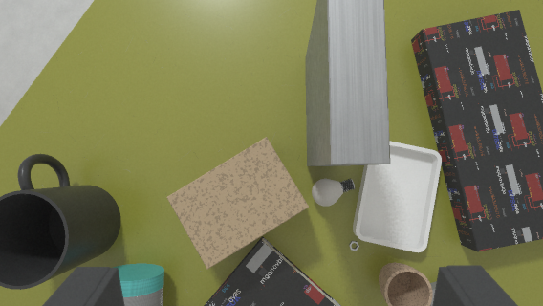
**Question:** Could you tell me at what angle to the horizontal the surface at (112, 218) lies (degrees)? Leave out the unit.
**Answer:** 90

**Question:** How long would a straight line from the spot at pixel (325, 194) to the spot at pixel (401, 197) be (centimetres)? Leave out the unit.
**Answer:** 9

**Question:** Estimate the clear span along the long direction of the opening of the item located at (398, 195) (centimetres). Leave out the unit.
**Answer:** 10

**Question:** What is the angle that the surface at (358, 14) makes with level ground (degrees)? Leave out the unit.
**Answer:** 0

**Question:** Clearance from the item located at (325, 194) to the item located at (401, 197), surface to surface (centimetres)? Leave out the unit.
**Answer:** 1

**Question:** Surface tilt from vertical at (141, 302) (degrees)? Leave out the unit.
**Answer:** 50

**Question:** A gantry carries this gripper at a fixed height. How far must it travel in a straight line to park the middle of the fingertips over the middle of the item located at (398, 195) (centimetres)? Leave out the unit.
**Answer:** 13

